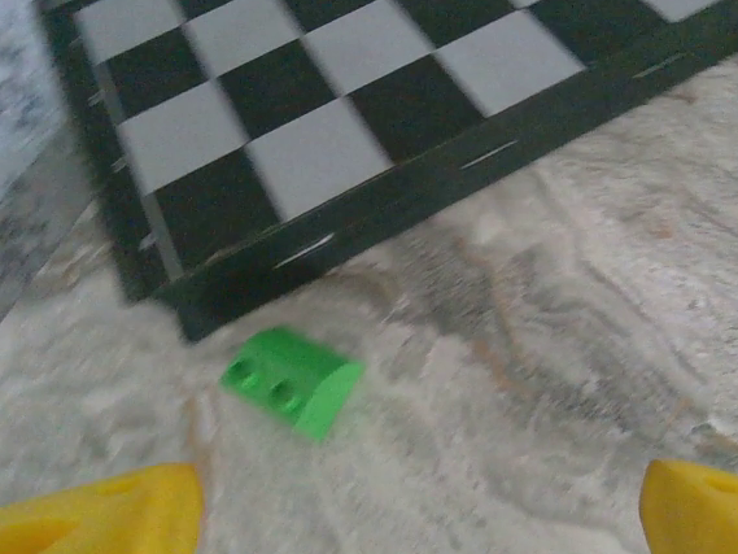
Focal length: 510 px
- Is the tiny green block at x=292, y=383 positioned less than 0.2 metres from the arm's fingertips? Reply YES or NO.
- YES.
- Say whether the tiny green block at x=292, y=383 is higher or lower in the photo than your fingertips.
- Higher.
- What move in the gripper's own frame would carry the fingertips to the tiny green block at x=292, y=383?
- Left: 0.040 metres, down: 0.021 metres, forward: 0.065 metres.
